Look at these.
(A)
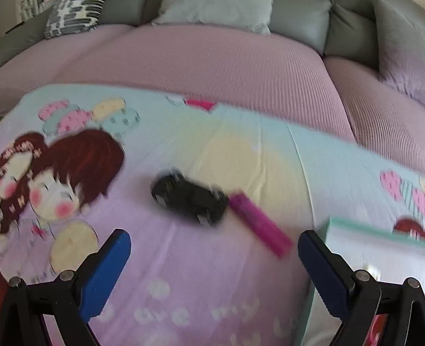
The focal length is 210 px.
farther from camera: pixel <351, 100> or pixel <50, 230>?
pixel <351, 100>
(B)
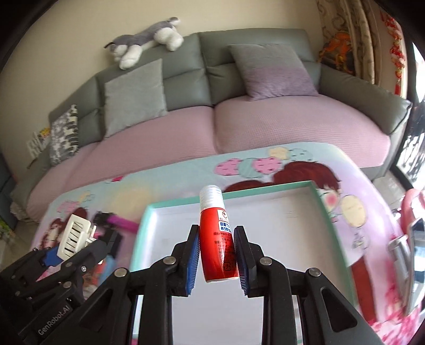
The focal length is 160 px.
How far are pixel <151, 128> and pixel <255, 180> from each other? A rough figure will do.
0.56m
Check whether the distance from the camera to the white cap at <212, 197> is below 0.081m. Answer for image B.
nope
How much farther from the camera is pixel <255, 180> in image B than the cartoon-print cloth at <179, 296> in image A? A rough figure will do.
0.15m
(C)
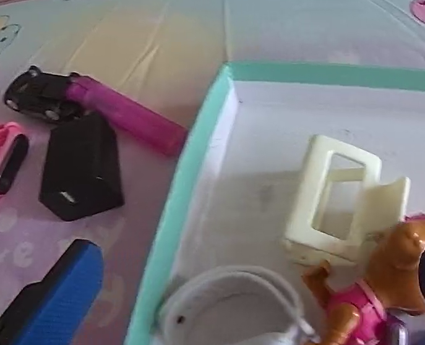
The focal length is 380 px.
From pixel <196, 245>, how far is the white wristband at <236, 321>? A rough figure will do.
0.04m
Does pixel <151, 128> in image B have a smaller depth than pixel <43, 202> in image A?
nope
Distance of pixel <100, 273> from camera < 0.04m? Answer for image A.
nope
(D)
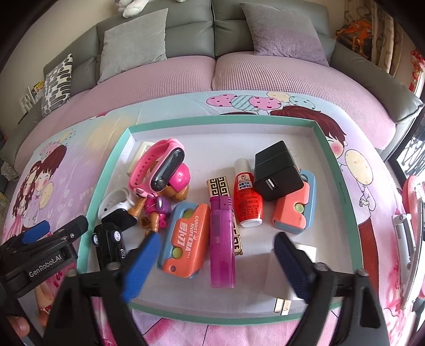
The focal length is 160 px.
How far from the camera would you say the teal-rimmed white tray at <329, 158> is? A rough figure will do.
0.17m
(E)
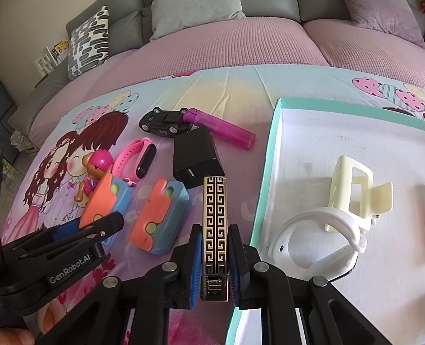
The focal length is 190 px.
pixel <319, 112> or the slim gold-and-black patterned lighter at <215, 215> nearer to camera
the slim gold-and-black patterned lighter at <215, 215>
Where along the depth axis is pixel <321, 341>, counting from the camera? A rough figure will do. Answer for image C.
0.12m
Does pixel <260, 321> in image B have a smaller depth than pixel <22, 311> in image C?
nope
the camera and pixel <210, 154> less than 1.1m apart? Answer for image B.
yep
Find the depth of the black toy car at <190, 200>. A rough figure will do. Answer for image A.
0.19m
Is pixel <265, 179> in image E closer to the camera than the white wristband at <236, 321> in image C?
yep
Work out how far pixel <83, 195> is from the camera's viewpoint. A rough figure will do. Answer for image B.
0.41m
